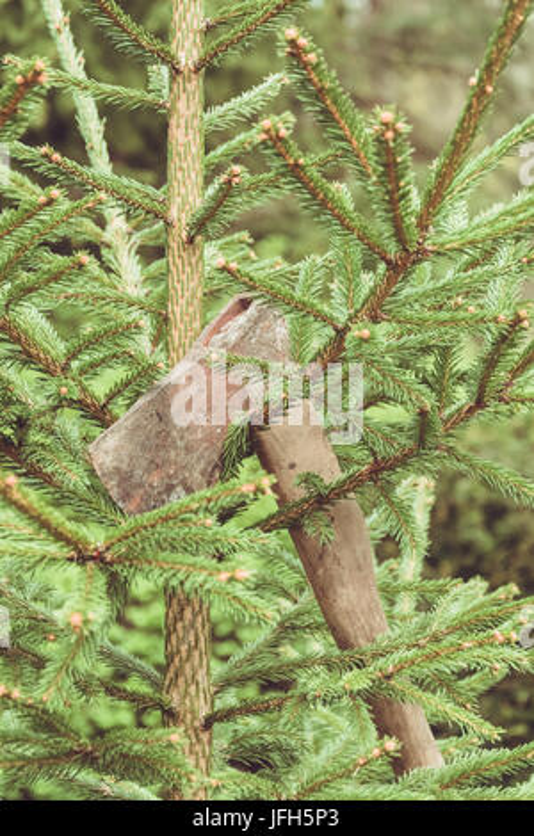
End to end, the axe head at pixel (168, 443) spans about seventeen centimetres.
The real-world width of the axe at pixel (285, 452) is close to fifteen centimetres.
